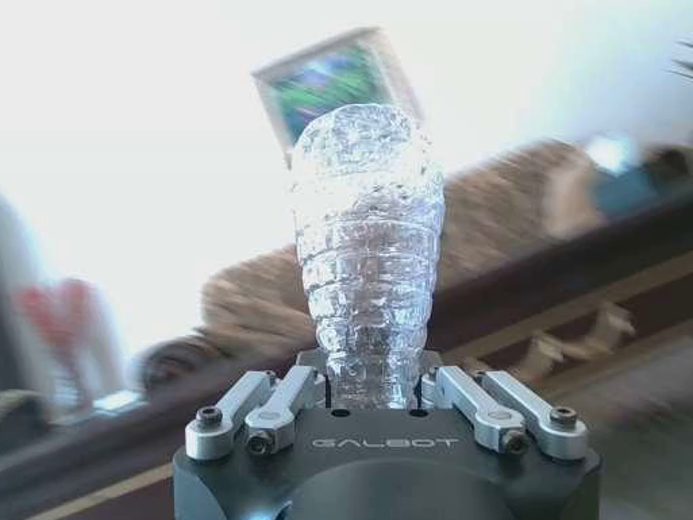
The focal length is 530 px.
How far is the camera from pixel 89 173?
3.051 metres

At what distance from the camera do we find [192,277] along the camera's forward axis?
116.74 inches

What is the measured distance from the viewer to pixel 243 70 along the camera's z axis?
119.85 inches

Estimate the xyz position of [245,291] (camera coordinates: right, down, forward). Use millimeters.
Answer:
(-495, 150, 2578)

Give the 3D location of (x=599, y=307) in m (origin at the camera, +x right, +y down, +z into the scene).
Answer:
(0.368, 0.069, 0.774)

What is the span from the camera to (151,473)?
788 millimetres

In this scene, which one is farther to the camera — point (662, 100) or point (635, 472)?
point (662, 100)

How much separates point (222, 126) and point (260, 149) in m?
0.266

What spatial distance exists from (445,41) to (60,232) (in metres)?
2.488

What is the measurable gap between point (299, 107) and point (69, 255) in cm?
157.9

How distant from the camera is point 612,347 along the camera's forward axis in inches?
30.50

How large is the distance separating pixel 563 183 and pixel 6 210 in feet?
10.070

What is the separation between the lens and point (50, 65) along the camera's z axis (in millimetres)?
3082

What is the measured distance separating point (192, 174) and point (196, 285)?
638mm

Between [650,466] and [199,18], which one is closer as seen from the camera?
[650,466]

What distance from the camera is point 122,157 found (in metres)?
3.046

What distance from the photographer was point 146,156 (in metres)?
3.039

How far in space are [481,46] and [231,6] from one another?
58.65 inches

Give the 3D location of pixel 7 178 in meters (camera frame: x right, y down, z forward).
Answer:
(-2.017, -0.483, 3.077)

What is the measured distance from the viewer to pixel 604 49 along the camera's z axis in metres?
2.924

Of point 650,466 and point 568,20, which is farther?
point 568,20
